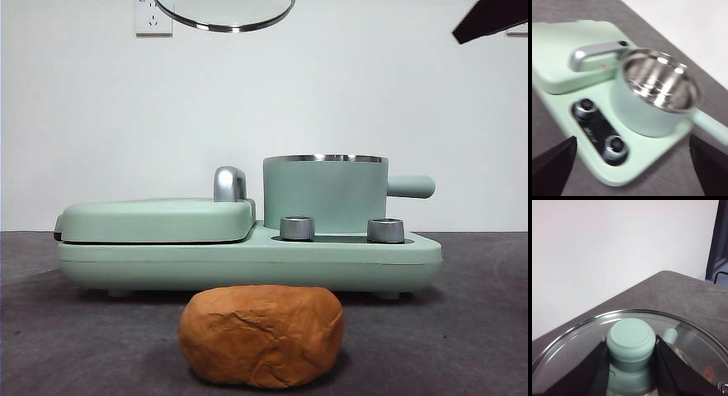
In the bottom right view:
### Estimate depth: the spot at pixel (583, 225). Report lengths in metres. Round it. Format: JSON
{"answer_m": 0.58}

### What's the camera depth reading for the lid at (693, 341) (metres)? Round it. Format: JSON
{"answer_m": 0.16}

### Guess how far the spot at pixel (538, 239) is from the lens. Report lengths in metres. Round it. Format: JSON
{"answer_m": 0.50}

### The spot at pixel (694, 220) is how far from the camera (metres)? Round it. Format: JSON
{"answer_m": 1.09}

